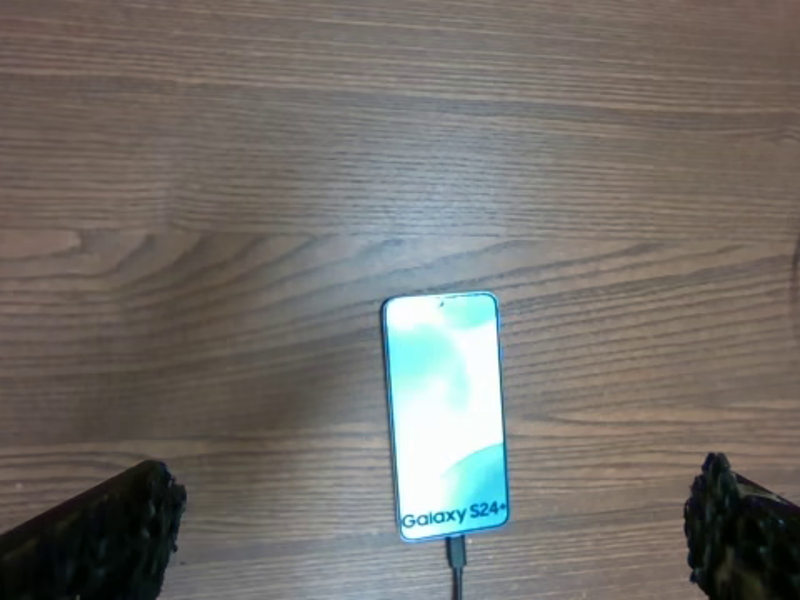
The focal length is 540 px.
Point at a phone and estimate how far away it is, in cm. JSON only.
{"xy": [442, 327], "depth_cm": 34.7}
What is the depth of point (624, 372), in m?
0.387
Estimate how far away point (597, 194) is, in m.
0.377
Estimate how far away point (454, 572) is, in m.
0.363
